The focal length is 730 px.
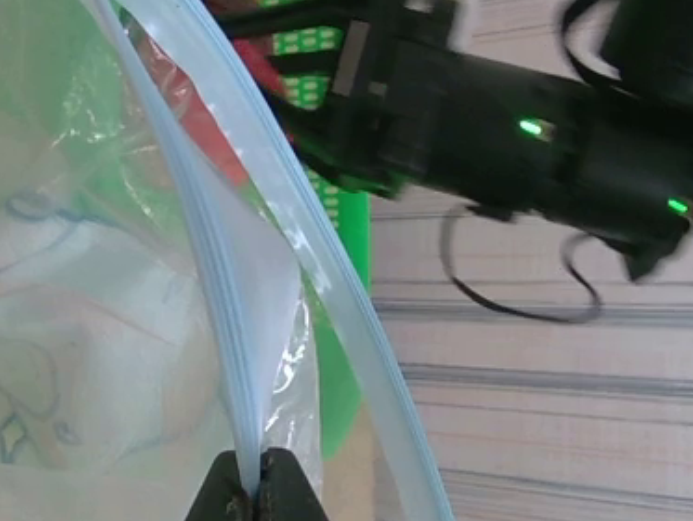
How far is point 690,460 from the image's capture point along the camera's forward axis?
767 mm

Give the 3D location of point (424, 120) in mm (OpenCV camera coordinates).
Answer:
(26, -49, 257)

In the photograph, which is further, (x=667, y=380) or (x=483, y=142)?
(x=667, y=380)

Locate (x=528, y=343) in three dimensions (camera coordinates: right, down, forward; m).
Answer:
(0.191, 0.088, 0.814)

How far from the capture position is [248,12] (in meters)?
0.266

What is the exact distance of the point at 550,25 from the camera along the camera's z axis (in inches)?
31.34

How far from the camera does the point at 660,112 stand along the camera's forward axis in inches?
11.11

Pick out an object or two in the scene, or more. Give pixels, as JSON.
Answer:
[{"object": "zipper", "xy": [240, 425]}]

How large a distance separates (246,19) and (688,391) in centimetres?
65.8

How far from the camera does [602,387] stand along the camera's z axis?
79.1cm

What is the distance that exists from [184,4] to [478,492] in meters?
0.798

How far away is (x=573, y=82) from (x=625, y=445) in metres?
0.590

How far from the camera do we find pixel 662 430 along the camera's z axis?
77.4 cm

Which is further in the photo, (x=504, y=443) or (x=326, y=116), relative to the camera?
(x=504, y=443)

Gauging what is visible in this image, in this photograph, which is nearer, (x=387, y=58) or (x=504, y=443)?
(x=387, y=58)

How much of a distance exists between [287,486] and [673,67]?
238 mm

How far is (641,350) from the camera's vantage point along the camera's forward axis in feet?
2.553

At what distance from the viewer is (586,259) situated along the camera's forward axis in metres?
0.793
